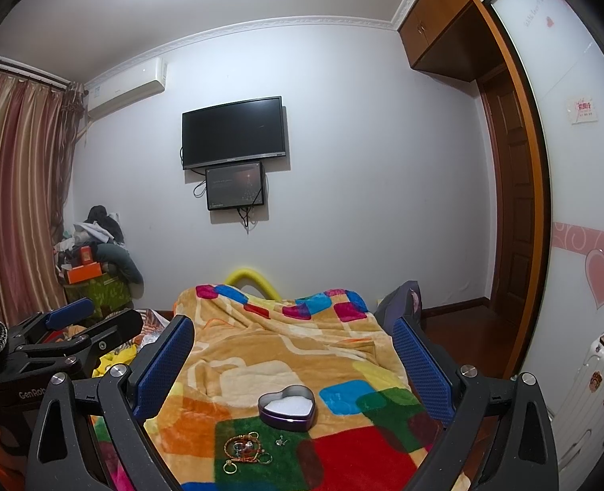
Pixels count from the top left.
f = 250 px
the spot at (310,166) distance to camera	159.8 cm
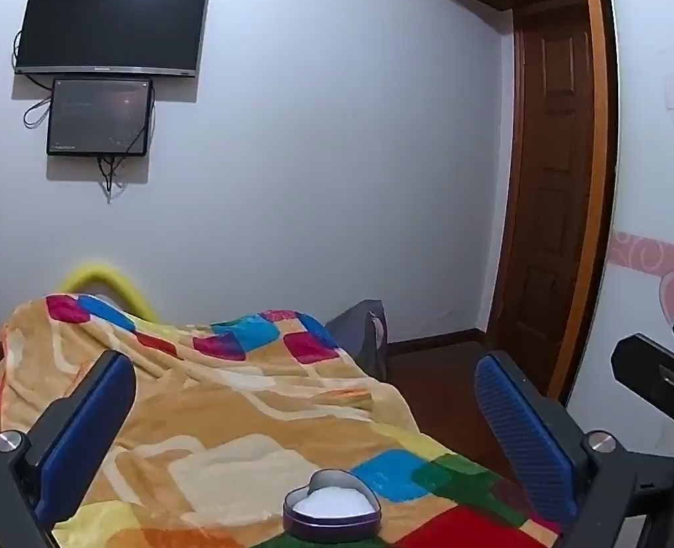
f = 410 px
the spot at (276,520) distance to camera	38.0 cm
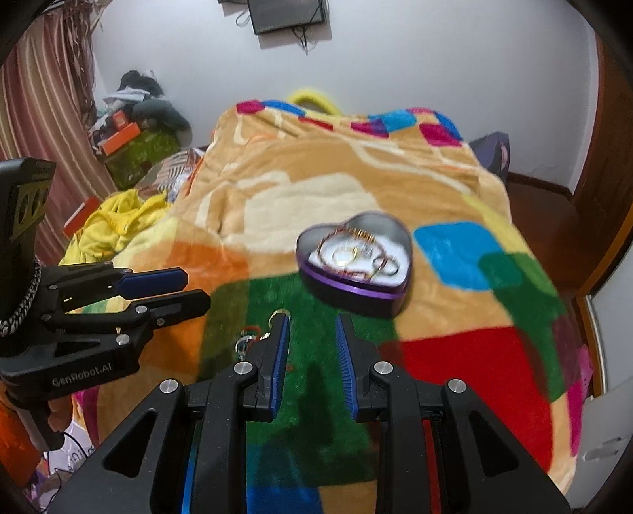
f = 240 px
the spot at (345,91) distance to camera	113.9 cm
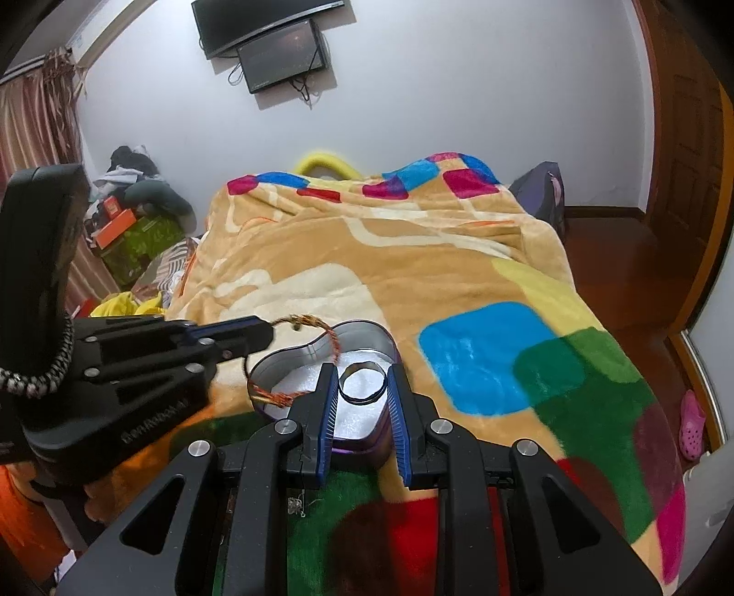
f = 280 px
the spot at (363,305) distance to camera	26.5 cm
